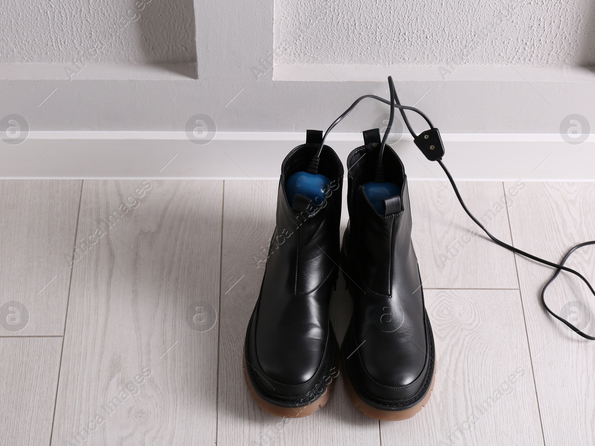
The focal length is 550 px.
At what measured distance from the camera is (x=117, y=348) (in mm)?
870

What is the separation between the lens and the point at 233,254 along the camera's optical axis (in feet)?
3.19

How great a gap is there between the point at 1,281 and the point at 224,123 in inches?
18.4

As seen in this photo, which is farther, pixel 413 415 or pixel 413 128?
pixel 413 128

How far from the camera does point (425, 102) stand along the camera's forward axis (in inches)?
37.0

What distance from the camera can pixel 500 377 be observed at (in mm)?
859

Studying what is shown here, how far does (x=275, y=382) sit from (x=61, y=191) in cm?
57

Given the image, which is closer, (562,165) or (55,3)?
(55,3)

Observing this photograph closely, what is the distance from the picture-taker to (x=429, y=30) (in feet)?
2.88

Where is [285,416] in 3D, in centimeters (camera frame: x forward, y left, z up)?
(80, 2, -28)

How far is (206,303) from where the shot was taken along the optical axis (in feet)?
3.02

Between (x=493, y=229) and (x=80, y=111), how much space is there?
0.77 metres

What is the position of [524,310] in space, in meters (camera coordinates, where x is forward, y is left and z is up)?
(0.92, -0.38, -0.15)

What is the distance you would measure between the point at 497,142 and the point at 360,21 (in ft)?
1.11

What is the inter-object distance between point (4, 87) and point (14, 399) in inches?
19.7

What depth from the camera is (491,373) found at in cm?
86

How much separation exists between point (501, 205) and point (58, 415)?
0.84m

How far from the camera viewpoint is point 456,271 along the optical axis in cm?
96

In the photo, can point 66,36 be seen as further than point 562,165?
No

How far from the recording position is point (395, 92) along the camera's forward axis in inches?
35.7

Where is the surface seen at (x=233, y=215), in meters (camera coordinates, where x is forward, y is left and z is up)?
(1.02, 0.12, 0.01)
